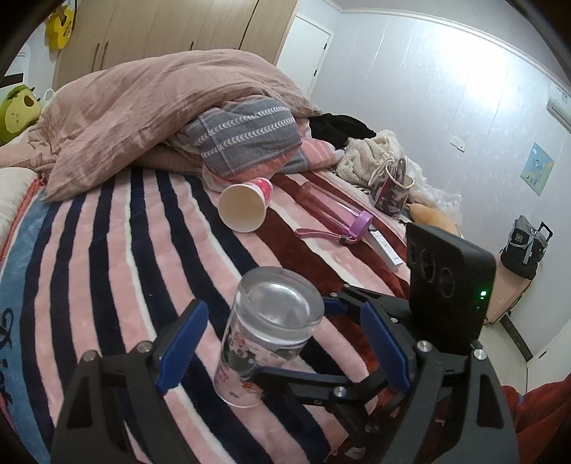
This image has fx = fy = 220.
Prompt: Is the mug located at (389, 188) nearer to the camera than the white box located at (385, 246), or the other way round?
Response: the white box

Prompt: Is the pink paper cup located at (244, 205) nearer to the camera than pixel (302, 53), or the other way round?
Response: the pink paper cup located at (244, 205)

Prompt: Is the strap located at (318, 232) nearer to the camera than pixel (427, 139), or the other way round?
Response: the strap located at (318, 232)

